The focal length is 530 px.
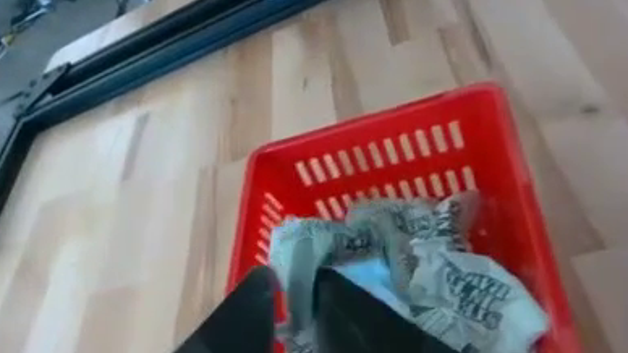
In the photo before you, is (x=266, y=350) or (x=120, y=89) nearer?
(x=266, y=350)

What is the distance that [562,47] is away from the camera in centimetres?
29.5

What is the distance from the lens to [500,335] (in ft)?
0.54

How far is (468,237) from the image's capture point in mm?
223

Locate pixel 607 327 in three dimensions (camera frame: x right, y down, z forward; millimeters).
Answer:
(104, 54, 198)

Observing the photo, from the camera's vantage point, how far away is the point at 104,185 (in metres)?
0.39

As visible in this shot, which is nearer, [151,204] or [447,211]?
[447,211]

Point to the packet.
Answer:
(293, 327)

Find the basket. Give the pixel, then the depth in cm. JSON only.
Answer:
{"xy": [507, 225], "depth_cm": 20.5}

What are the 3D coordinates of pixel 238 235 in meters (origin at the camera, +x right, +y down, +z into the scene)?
(-0.032, 0.025, 0.219)

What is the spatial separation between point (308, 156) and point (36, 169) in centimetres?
33.0

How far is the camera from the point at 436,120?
0.748 ft

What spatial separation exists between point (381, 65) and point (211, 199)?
0.455ft

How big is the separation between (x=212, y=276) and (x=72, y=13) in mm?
3753

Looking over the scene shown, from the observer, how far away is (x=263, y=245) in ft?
0.75

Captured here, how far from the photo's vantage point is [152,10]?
572 mm

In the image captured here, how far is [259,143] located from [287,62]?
80 mm

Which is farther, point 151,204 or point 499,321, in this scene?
point 151,204

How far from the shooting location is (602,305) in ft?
0.67
